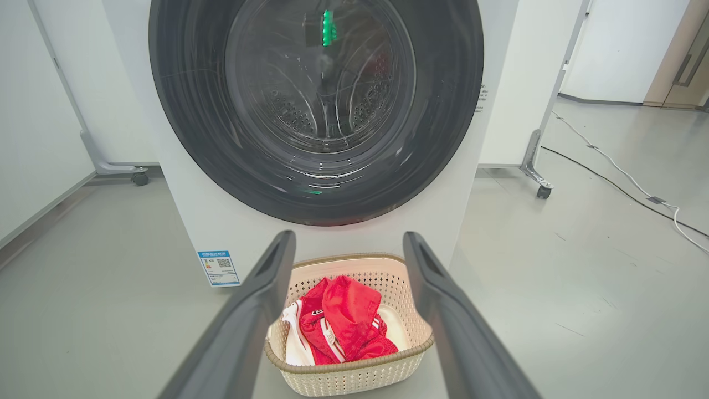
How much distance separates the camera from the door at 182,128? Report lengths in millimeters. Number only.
400

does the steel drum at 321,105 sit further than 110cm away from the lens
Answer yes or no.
no

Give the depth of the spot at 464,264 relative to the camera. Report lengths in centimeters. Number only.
75.1

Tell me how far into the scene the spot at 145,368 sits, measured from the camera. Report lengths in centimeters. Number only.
48.7

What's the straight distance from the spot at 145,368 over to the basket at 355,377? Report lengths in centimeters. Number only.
40.9

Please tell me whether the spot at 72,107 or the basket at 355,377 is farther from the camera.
spot at 72,107

